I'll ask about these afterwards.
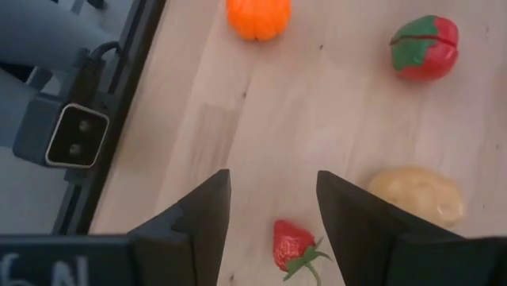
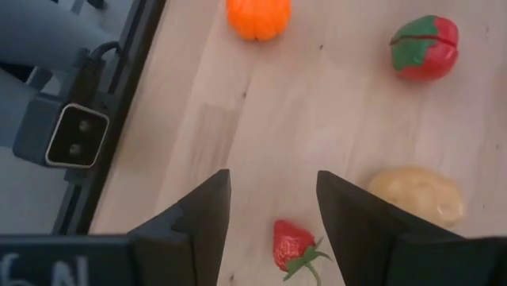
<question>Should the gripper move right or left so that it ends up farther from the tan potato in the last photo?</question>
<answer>left</answer>
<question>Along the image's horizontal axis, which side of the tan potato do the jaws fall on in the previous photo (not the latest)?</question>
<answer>left</answer>
